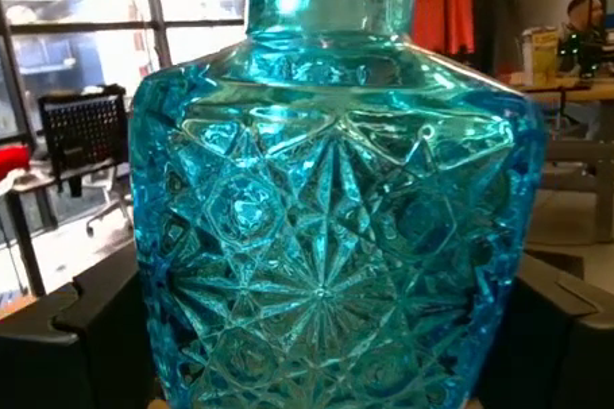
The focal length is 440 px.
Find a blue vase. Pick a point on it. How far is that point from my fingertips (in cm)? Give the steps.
Where the fingertips would meet: at (305, 243), depth ~ 10.9 cm
Blue vase: at (338, 158), depth ~ 6.7 cm
Forward = object depth - fingertip depth = 6.7 - 10.9 = -4.2 cm
Right of the fingertips ~ 0.1 cm
Down from the fingertips ~ -2.0 cm
Straight-line distance = sqrt(forward**2 + right**2 + down**2) = sqrt((-4.2)**2 + 0.1**2 + (-2.0)**2) = 4.7 cm
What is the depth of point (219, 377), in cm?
7.9
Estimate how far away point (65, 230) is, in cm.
376.4
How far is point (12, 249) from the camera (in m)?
3.296
